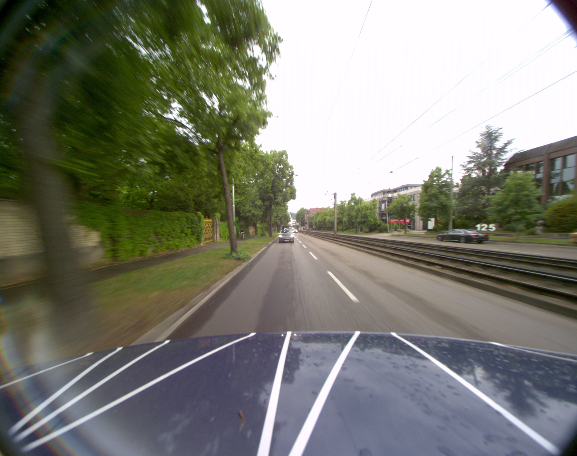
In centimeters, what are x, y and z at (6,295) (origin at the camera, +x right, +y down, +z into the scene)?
(-722, 166, 516)

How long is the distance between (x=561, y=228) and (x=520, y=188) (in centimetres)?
703

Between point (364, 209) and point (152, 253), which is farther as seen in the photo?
point (364, 209)

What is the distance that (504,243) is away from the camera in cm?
1991

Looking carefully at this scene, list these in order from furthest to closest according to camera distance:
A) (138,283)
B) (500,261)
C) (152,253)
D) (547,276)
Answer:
(152,253) → (500,261) → (547,276) → (138,283)

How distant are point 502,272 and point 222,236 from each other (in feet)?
72.5

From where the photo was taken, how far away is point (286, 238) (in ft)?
72.6

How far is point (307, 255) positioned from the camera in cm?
1254

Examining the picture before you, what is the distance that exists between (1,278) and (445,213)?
38073mm

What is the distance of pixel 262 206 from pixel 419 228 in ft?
147

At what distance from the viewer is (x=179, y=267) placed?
8.08 metres

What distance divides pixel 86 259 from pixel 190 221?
26.5 ft

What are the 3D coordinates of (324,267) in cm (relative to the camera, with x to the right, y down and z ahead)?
(149, 156, 863)

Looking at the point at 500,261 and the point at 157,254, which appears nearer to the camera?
the point at 500,261

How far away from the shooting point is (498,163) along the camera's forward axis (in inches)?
1157

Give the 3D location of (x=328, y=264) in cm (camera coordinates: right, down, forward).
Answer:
(178, 156, 916)

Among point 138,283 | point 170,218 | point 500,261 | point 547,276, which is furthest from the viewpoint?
point 170,218

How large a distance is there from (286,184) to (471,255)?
76.2 feet

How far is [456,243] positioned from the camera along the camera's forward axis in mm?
22326

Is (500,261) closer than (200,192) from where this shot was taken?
Yes

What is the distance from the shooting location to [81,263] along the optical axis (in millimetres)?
7506

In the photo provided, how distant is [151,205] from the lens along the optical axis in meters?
28.8

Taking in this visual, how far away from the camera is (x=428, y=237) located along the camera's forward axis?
31.0m
